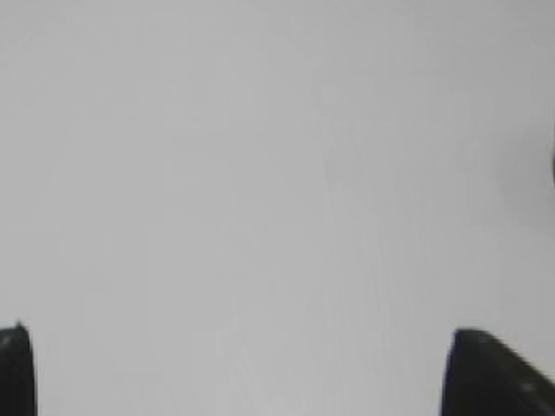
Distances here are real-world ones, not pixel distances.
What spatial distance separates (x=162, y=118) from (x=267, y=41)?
0.265 feet

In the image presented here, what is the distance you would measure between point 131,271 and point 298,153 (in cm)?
10.6

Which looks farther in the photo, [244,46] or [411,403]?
[244,46]

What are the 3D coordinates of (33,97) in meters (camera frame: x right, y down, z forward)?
(-0.138, -0.063, 0.446)

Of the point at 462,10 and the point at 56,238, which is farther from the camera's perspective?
the point at 462,10

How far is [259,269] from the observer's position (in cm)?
37.7

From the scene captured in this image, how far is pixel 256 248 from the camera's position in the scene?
0.384m

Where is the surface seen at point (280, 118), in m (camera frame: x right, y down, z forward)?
(0.002, -0.048, 0.430)

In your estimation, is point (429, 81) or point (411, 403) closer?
point (411, 403)

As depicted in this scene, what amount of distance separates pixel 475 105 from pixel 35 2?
0.905 ft

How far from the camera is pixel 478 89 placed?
0.436 meters

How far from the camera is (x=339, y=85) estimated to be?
44.2 cm

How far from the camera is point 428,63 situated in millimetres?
449

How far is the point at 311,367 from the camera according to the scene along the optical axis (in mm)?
350

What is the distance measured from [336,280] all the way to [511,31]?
0.189 m

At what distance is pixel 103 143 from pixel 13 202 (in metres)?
0.057

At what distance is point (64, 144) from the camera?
1.397ft

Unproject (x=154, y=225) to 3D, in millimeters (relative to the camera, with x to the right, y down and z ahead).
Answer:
(-61, 9, 394)

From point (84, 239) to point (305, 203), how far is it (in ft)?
0.361

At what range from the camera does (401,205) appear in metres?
0.395

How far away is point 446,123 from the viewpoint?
423 millimetres

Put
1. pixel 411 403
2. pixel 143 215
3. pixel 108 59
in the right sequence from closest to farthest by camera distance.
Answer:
1. pixel 411 403
2. pixel 143 215
3. pixel 108 59

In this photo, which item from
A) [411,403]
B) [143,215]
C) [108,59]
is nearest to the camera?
[411,403]
